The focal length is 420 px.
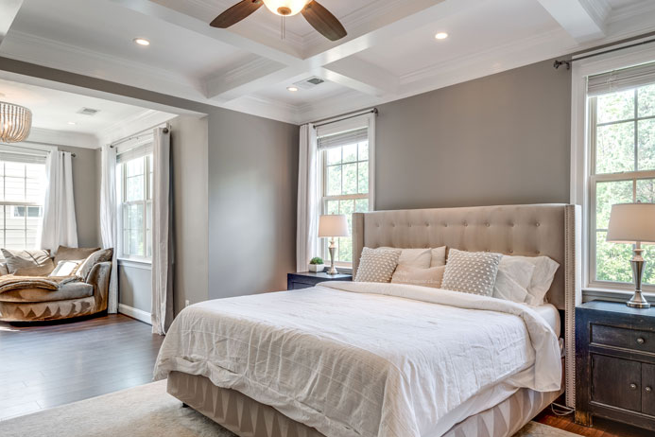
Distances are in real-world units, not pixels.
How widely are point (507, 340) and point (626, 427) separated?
1222 millimetres

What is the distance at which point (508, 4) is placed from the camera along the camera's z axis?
2.83 metres

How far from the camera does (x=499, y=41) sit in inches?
133

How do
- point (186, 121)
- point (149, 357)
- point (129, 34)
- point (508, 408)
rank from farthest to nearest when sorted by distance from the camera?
point (186, 121) → point (149, 357) → point (129, 34) → point (508, 408)

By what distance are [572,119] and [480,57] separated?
98 centimetres

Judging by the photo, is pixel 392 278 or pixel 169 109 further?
pixel 169 109

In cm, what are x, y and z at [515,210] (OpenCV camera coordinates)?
(150, -6, 326)

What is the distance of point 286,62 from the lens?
3.49 m

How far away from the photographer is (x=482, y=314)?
2397mm

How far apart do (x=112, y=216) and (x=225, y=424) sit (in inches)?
199

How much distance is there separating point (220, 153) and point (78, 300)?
10.5 ft

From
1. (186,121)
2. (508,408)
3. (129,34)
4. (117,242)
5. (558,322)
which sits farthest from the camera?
(117,242)

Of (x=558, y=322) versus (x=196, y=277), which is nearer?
(x=558, y=322)

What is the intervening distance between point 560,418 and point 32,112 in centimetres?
692

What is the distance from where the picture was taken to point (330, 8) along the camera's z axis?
298 centimetres

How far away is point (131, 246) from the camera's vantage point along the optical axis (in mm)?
6469

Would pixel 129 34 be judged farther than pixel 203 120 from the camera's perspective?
No

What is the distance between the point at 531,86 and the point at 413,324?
2.33 metres

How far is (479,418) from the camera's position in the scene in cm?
201

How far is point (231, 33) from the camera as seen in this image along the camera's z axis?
299 centimetres

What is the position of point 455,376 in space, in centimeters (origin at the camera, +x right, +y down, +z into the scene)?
(57, 71, 181)

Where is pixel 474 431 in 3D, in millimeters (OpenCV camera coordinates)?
(718, 1036, 1966)

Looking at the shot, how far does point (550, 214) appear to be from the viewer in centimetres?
304
